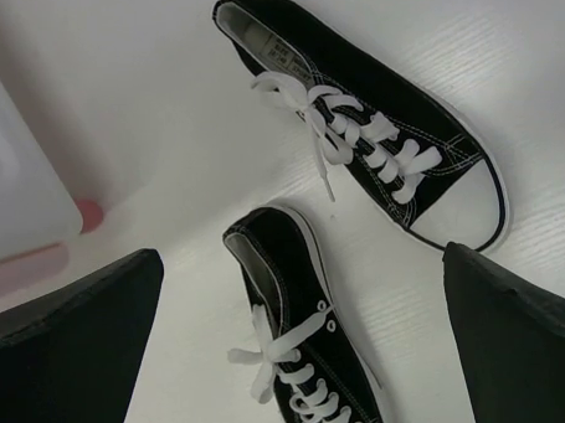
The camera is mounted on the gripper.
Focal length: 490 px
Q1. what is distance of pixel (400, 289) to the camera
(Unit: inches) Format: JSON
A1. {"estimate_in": 15.5}

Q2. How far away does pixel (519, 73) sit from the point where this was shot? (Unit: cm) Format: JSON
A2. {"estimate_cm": 33.8}

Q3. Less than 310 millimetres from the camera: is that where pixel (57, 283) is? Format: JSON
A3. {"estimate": false}

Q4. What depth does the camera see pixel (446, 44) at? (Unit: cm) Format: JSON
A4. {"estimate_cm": 34.9}

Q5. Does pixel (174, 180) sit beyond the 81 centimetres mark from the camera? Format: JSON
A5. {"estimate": false}

